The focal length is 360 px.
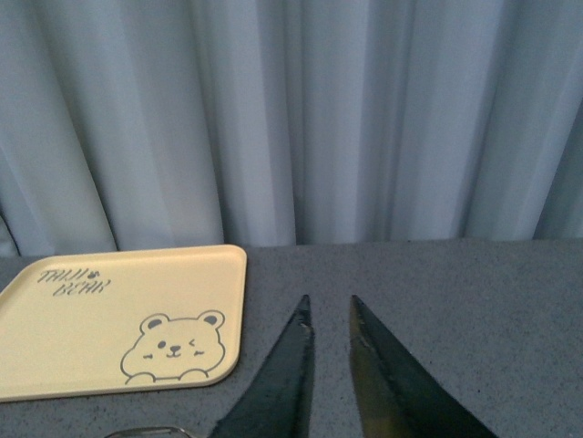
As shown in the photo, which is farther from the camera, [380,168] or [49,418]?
[380,168]

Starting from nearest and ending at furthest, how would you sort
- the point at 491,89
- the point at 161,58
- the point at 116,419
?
the point at 116,419 → the point at 161,58 → the point at 491,89

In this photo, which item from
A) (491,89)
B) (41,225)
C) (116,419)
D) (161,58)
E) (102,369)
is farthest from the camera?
(41,225)

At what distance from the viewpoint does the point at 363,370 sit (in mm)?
82

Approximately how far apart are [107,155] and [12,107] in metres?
0.109

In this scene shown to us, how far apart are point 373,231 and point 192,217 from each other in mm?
274

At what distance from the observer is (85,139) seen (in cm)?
47.1

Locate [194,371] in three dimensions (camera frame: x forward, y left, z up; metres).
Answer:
(0.352, 0.095, -0.144)

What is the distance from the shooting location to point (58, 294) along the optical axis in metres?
0.464

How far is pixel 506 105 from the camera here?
0.477 meters

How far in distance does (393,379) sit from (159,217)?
48.7cm

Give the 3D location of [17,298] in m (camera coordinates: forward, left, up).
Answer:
(0.459, 0.351, -0.096)

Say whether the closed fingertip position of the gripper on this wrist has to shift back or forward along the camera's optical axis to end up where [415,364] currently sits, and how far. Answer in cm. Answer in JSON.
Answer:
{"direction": "back", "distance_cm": 2.7}

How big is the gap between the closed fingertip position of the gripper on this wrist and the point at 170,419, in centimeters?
28.4

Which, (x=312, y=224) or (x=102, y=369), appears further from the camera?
(x=312, y=224)

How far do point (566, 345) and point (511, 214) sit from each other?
0.229 metres

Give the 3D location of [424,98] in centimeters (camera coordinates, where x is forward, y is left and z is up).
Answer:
(46.4, -17.1, 16.1)

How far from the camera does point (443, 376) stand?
1.114 ft

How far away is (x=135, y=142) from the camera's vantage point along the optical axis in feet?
1.479

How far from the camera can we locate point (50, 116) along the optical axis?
1.412 ft

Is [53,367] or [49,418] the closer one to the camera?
[49,418]

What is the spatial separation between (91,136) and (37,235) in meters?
0.181

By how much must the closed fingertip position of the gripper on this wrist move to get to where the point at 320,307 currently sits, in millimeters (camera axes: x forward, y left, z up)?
(328, -26, -76)

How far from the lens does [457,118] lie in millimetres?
461

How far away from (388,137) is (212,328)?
337 millimetres

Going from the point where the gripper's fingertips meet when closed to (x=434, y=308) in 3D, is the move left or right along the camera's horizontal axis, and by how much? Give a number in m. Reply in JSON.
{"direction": "right", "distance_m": 0.156}

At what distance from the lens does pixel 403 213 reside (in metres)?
0.555
